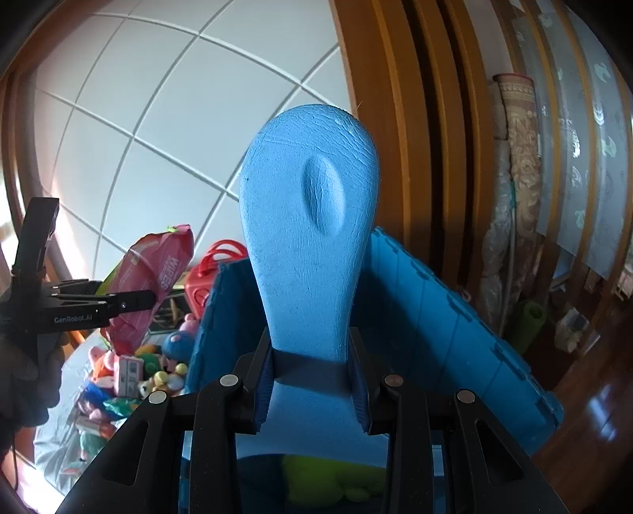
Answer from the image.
Prompt: For this image, determine the depth of the blue foam insole at pixel (x=309, y=222). (Unit: centimeters) Return JSON.
Response: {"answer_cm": 7.9}

Prompt: For this image, determine the depth of the point at (x=372, y=428). (Unit: centimeters) Return JSON.
Response: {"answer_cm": 6.4}

Prompt: For this image, determine the depth of the point at (x=501, y=299). (Unit: centimeters) Return JSON.
Response: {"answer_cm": 87.2}

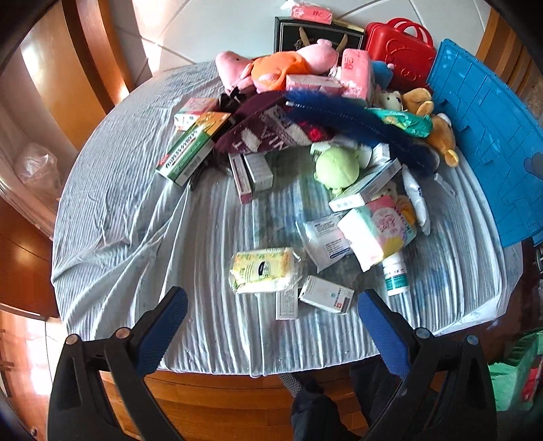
Prompt: For this image, determine the depth of the point at (x=430, y=284). (Unit: centimeters) Return JSON.
Response: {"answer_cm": 26.7}

Prompt: For this image, determine the depth of the striped sheet at pixel (x=143, y=210). (Unit: centimeters) Return JSON.
Response: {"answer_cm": 30.1}

Prompt: For this image, determine the depth of the point at (x=363, y=164). (Unit: centimeters) Return JSON.
Response: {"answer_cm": 31.7}

